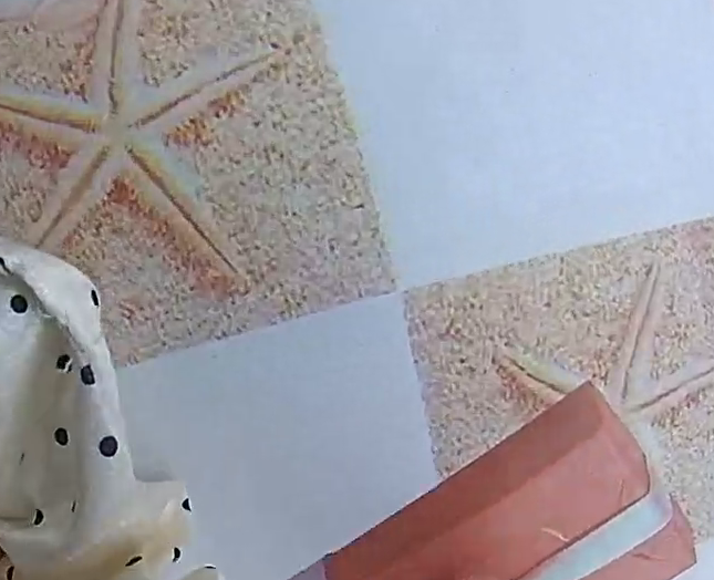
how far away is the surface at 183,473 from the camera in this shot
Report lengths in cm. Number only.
10.4
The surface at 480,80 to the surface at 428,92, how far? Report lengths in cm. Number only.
0.8
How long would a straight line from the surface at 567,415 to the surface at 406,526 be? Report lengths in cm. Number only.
3.3
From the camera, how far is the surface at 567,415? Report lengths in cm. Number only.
10.9
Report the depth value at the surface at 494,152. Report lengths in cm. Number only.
9.7
